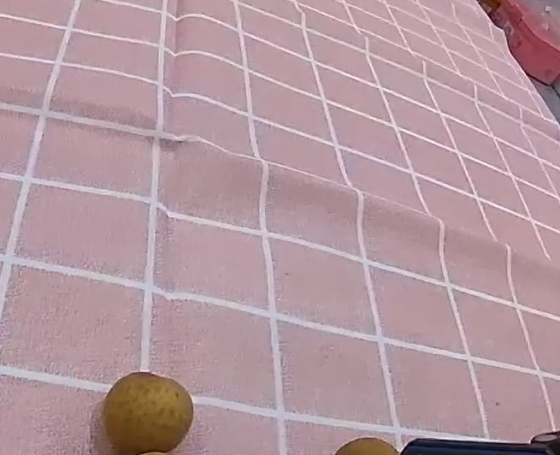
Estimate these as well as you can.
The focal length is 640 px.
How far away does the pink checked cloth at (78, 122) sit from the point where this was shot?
Roughly 0.248 m.

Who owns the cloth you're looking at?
I can't tell from the photo.

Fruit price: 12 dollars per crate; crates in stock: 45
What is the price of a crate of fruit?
12 dollars

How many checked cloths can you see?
I can see one checked cloth.

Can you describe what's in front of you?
A pink cloth with a white grid pattern fills most of the view, with round yellowish-brown items and a dark object along the bottom edge and something pinkish-red in the top right corner.

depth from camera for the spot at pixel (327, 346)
Roughly 0.229 m.

